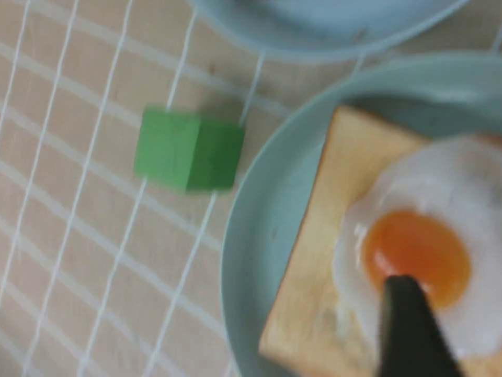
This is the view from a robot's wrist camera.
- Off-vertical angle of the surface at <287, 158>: 35°
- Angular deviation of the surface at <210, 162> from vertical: 2°
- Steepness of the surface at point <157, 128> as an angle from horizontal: 1°
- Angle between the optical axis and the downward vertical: 34°
